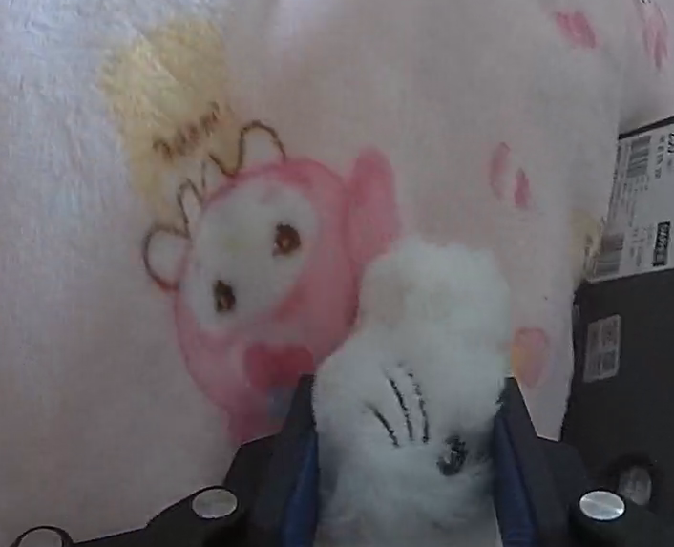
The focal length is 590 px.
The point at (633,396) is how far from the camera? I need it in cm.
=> 19.0 cm
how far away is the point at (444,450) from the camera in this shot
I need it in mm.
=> 102 mm
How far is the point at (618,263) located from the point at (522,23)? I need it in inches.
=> 4.3 in
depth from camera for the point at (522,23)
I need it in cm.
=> 20.3 cm
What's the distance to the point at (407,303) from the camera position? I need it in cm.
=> 11.5 cm
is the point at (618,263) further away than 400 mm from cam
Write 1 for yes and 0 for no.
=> 0
